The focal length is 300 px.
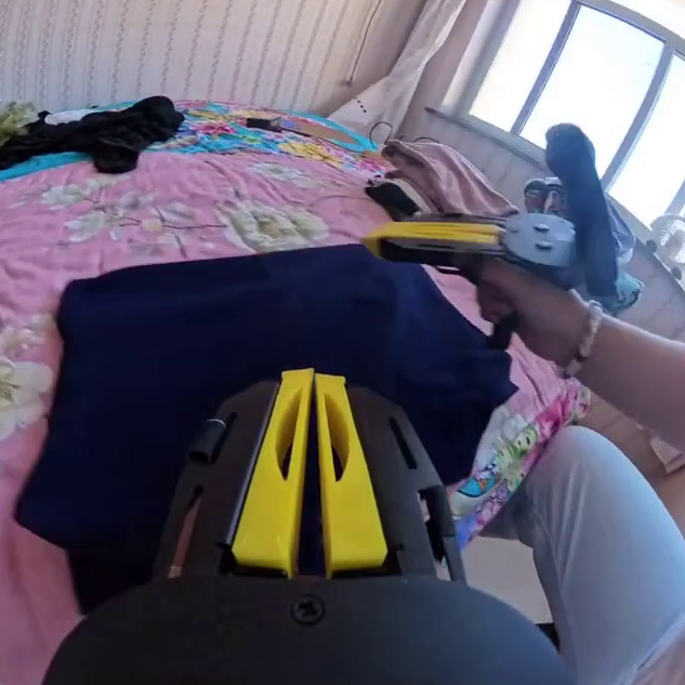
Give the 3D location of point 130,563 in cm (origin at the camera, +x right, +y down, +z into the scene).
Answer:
(-13.1, 13.5, 12.7)

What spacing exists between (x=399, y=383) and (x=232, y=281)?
0.726ft

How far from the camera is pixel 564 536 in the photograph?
30.4cm

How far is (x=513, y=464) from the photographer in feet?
1.183

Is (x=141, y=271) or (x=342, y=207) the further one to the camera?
(x=342, y=207)

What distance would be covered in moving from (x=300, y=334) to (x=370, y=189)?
58.3 centimetres

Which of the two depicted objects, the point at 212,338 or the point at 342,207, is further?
the point at 342,207

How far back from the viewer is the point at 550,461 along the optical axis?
415mm

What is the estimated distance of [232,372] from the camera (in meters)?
0.248

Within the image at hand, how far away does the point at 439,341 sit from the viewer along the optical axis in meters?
0.382

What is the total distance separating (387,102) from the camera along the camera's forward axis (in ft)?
5.750

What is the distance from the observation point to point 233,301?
12.30 inches

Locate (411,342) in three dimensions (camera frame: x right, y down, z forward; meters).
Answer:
(0.083, -0.001, 0.359)

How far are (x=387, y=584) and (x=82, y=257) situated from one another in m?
0.449

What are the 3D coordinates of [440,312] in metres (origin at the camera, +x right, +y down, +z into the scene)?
(0.143, -0.045, 0.432)

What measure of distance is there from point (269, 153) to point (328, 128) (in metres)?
0.948

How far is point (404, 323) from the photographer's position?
38.1 centimetres

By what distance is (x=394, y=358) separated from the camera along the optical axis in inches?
12.93

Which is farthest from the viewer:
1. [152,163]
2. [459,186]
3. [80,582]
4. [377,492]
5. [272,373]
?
[459,186]

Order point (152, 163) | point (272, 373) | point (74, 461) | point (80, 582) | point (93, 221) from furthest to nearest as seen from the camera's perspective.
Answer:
1. point (152, 163)
2. point (93, 221)
3. point (272, 373)
4. point (74, 461)
5. point (80, 582)

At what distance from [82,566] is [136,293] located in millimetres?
261

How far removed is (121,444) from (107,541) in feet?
0.228

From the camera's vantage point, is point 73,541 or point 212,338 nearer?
point 73,541
